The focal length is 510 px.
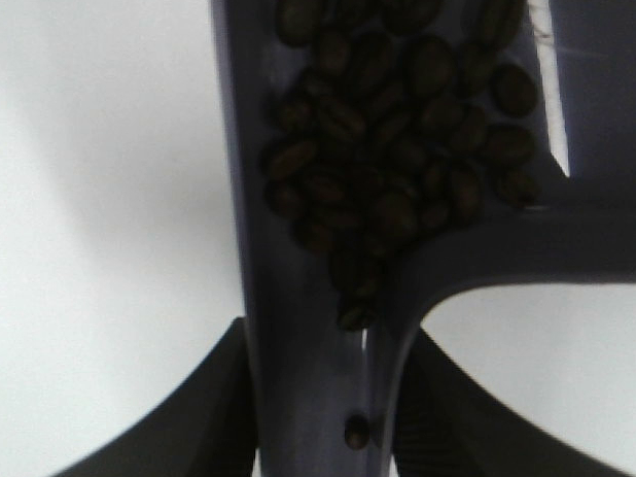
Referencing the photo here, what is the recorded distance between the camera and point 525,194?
0.105m

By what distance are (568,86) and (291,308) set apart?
7.4 centimetres

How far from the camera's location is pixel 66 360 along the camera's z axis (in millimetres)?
159

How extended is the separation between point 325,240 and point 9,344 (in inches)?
4.41

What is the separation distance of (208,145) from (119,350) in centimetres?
7.6

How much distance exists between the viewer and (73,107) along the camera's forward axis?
11.3 centimetres

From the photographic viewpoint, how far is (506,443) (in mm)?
70

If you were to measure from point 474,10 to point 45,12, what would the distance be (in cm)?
8.4

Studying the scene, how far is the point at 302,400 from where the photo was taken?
0.128 meters

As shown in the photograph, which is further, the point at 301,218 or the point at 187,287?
the point at 187,287

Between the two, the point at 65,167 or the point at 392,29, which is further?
the point at 65,167

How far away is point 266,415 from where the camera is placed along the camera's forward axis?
0.125 m

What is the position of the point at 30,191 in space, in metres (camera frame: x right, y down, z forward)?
(-0.071, -0.012, 0.126)

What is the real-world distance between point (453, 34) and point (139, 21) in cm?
6.1

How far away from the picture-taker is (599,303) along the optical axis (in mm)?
126

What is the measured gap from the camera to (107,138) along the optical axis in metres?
0.116

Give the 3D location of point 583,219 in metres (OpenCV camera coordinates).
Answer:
(0.056, -0.004, 0.109)

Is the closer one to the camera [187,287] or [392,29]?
[392,29]

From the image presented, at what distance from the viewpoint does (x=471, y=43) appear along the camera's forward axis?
0.305 feet

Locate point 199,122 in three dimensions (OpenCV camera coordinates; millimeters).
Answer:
(-26, -26, 111)

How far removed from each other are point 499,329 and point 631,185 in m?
0.048
